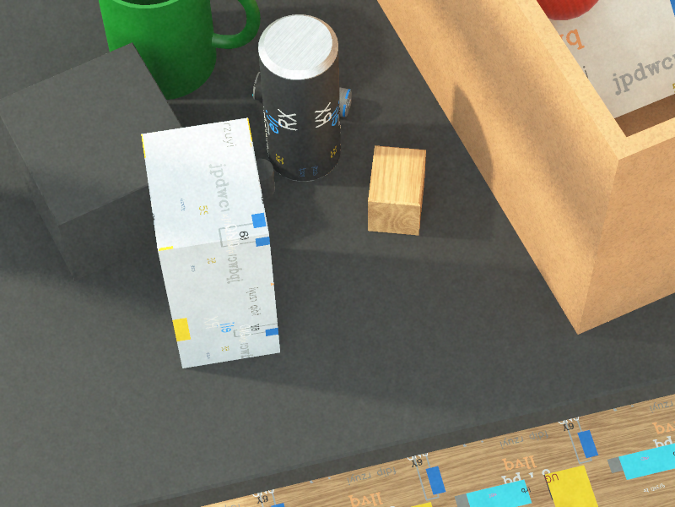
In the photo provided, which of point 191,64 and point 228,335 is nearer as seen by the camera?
point 228,335

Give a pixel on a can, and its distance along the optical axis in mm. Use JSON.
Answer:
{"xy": [300, 96], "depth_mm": 1147}

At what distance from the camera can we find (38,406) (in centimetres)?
115.9

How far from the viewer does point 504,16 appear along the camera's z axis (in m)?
1.075

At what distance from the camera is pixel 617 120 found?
1.263m

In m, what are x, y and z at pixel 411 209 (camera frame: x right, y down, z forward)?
(0.051, -0.030, 1.190)

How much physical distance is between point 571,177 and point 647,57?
17.6cm

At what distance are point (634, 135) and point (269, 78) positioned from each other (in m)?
0.265

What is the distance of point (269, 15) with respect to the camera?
131.8 cm

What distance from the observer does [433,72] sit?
126.0 centimetres

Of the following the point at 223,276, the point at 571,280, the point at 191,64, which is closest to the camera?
the point at 223,276

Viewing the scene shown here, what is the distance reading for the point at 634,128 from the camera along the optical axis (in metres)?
1.259

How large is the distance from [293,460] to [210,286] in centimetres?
13.8

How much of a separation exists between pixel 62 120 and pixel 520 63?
320 mm

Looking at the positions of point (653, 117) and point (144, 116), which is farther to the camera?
point (653, 117)

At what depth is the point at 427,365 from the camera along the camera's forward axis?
1.170 meters

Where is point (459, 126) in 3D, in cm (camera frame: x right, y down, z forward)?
(8.8, -9.2, 125.0)

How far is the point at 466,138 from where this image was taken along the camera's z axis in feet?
4.088
